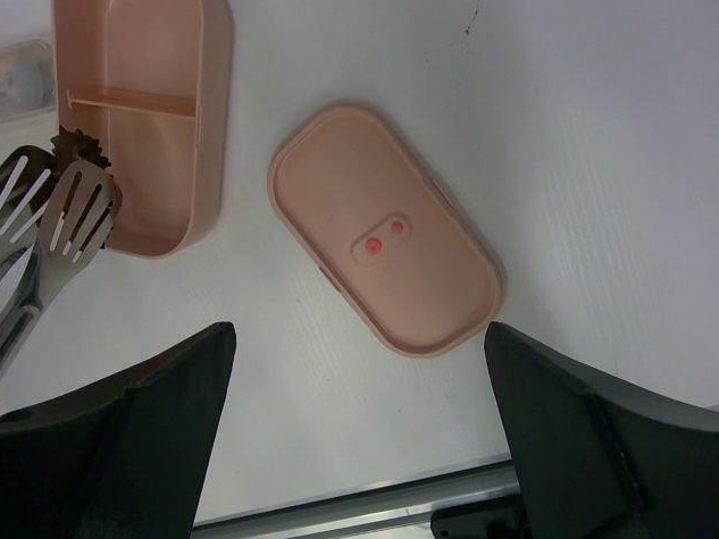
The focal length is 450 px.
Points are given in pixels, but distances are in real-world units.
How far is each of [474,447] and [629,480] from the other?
29.8cm

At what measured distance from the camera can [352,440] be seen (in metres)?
0.36

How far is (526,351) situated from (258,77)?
0.864ft

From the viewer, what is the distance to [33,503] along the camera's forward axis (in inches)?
2.39

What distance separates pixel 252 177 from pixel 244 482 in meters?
0.27

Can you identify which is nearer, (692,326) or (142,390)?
(142,390)

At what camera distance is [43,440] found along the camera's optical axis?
0.202 ft

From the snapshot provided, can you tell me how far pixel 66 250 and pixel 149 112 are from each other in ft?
0.35

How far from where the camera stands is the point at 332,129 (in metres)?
0.30

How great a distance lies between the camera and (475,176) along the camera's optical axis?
290mm

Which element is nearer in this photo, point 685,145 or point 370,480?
point 685,145

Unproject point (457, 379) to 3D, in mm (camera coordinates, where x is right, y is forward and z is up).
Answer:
(73, 331, -83)

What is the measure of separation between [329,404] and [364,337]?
6.8 centimetres

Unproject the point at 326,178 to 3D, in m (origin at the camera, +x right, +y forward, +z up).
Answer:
(-0.023, 0.307, 0.062)

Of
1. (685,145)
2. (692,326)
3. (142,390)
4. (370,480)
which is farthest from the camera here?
(370,480)

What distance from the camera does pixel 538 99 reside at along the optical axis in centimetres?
27.1

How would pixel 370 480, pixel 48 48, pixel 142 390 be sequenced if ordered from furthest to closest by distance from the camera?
pixel 370 480 > pixel 48 48 > pixel 142 390

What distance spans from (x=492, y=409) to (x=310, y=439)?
15.2 cm

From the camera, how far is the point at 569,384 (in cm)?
9.1

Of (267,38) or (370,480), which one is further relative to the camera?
(370,480)

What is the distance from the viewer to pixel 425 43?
275 mm

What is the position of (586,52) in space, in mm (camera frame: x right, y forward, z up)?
(134, 259, 128)

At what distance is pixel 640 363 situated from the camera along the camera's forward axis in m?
0.30
